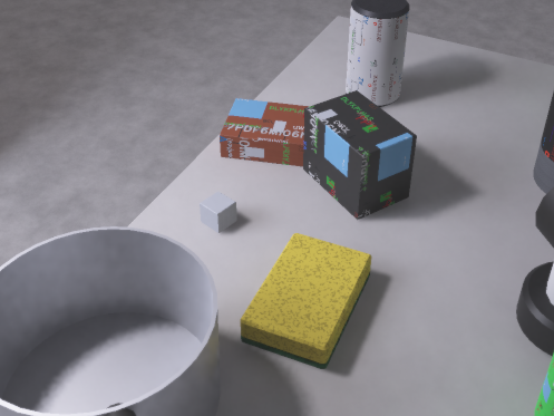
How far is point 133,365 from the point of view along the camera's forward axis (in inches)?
23.96

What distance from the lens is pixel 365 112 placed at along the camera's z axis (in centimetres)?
74.7

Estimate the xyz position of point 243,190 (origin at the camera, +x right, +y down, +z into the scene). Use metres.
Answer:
(-0.034, -0.018, 0.779)

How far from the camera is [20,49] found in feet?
7.989

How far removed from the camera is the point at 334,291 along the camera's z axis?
636mm

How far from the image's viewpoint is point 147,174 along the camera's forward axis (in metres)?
1.945

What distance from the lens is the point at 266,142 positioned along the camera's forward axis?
0.795m

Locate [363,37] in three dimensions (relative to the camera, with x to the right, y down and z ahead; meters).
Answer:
(0.097, -0.190, 0.838)

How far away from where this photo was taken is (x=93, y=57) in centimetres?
239.9

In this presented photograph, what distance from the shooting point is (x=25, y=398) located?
0.586 m

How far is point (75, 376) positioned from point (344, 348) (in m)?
0.212

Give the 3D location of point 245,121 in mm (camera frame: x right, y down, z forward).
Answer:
(-34, -94, 821)

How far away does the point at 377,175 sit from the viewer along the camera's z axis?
0.719 meters

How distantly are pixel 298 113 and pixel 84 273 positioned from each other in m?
0.319
